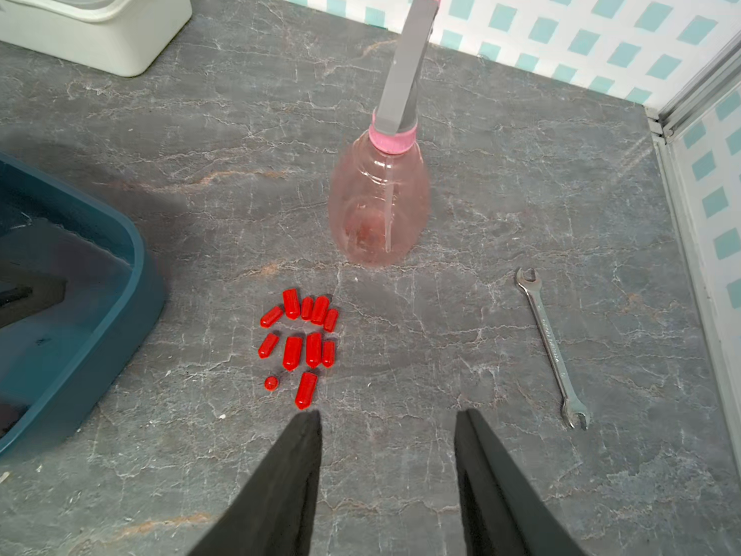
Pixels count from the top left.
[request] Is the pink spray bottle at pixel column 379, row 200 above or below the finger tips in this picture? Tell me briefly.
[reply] The pink spray bottle at pixel column 379, row 200 appears above the finger tips in the picture.
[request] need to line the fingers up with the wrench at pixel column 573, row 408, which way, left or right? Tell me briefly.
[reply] Right!
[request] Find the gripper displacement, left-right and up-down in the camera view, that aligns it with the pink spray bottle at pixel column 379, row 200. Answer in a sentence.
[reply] Shift 8 mm left and 5 mm up.
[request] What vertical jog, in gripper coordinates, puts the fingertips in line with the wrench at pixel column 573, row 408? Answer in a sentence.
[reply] Move 154 mm down.
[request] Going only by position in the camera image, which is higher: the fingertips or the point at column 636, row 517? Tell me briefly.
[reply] In the camera image, the fingertips appear higher than the point at column 636, row 517.
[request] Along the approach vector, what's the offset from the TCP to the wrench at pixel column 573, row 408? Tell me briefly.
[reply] Around 136 mm forward.
